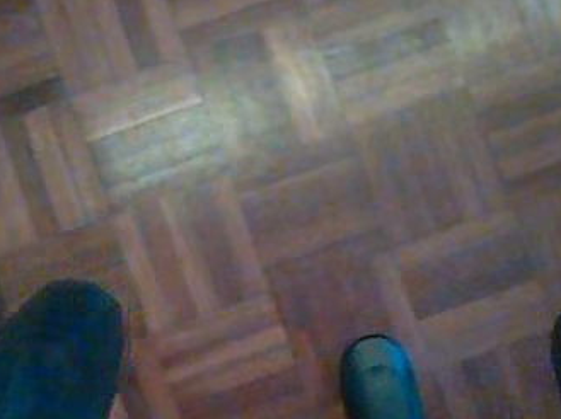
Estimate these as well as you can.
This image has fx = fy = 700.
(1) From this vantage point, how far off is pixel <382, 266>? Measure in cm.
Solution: Somewhere near 65.8 cm.
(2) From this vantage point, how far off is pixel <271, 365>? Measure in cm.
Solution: Somewhere near 65.0 cm.
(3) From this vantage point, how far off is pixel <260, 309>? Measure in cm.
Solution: Somewhere near 65.7 cm.
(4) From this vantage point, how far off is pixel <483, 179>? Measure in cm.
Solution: Somewhere near 66.6 cm.
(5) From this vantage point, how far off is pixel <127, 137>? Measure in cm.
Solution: Somewhere near 68.4 cm.
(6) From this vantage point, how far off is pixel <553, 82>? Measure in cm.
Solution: Somewhere near 67.5 cm.
